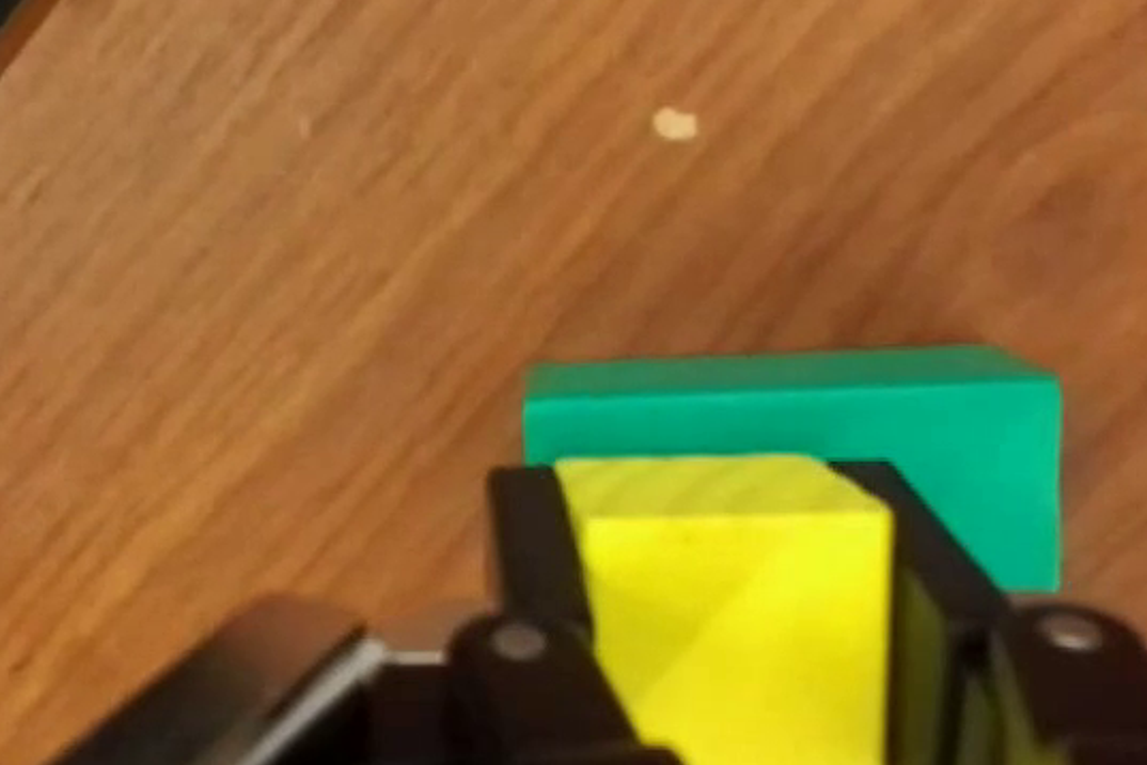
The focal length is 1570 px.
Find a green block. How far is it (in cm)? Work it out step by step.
Pixel: (994, 466)
Endpoints: (601, 361), (1060, 484)
Apparent size = sqrt((1060 - 601)^2 + (484 - 361)^2) = 475 px
Actual size ≈ 5.6 cm
Distance = focal length * actual size / apparent size = 1570 * 5.6 / 475 = 18.5 cm
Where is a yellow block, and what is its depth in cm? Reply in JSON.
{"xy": [742, 659], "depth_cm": 14.7}
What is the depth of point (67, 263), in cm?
21.3
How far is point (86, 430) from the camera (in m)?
0.217
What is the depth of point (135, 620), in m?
0.221
